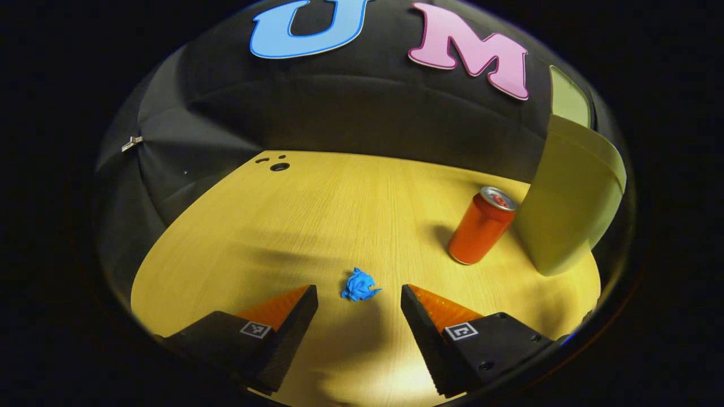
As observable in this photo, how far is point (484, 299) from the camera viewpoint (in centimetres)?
17.5

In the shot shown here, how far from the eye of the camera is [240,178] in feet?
1.26

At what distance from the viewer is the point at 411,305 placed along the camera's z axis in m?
0.12

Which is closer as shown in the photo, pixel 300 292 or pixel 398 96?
pixel 300 292

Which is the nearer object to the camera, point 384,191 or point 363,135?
point 384,191

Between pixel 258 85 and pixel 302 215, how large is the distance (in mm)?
426

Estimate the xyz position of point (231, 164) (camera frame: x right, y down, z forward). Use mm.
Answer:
(-458, -167, 487)

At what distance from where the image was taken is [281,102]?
374mm

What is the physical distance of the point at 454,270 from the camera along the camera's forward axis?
220mm

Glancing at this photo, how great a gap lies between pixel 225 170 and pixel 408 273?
645 mm

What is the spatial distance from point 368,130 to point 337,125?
0.278ft

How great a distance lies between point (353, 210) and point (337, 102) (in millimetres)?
314

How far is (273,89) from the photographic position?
33.6cm

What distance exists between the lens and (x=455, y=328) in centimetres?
6.6

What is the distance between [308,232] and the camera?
0.26 meters

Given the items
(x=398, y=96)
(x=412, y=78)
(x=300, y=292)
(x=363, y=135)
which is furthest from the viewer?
(x=363, y=135)

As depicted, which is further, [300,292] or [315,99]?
[315,99]

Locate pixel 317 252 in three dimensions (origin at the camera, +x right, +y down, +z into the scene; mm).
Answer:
(-64, 68, 233)

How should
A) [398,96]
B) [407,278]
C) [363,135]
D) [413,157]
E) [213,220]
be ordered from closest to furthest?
[407,278] → [213,220] → [398,96] → [363,135] → [413,157]

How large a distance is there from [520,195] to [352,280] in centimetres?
59.5

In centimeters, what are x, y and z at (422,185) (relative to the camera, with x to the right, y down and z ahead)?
(13.5, -6.1, 41.5)

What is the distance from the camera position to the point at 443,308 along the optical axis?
0.323 feet
